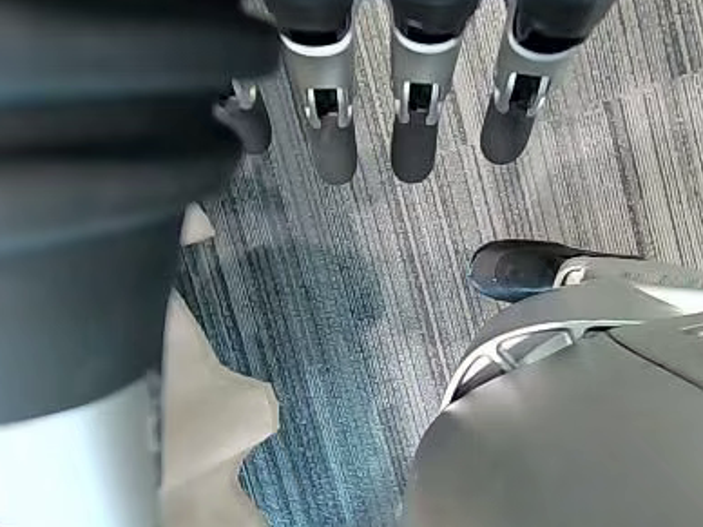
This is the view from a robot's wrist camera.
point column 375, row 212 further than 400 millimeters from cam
Yes
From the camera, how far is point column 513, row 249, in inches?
~21.2 inches
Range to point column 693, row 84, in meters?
~0.615 meters
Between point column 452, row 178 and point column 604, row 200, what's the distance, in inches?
~7.1 inches
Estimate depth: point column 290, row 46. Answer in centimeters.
~13.4 centimeters
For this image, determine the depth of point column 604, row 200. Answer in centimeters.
~63.8 centimeters
